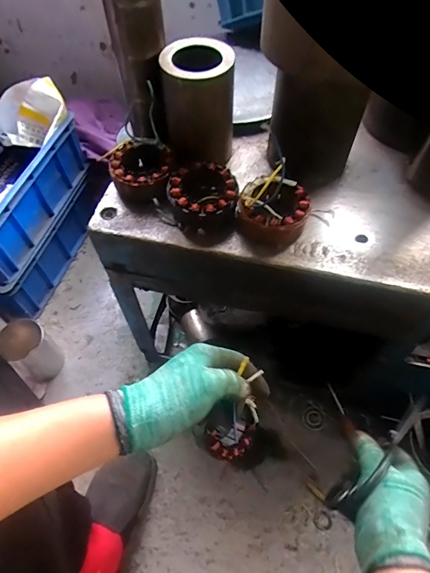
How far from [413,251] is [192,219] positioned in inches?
10.59

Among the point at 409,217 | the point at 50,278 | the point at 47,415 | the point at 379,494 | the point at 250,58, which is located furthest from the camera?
the point at 50,278

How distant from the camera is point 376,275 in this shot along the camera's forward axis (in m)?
0.436

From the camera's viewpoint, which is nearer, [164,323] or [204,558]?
[204,558]

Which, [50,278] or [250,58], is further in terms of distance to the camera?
[50,278]

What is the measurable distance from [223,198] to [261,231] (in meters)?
0.061

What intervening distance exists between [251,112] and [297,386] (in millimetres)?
524

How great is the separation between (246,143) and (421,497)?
48.4cm

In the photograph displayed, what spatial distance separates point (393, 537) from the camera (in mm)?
334

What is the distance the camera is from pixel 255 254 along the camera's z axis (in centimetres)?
46.0

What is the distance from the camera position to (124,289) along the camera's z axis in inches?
22.67

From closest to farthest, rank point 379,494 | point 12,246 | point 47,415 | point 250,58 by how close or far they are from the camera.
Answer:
point 47,415 < point 379,494 < point 250,58 < point 12,246

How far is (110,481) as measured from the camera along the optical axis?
0.692 metres

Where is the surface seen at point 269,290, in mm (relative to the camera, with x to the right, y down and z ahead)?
(72, 6, 506)

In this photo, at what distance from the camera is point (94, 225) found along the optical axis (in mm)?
481

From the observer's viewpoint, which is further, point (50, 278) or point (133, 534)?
point (50, 278)

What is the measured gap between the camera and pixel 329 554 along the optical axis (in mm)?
658

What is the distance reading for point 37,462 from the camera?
0.296m

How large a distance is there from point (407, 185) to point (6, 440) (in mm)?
537

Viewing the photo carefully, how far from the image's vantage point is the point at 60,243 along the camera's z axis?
92.8cm

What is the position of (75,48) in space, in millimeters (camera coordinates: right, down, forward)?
(-397, -679, 1077)

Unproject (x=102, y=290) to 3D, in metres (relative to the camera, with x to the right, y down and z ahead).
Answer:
(-0.277, 0.011, 0.927)

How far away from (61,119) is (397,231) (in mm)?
713
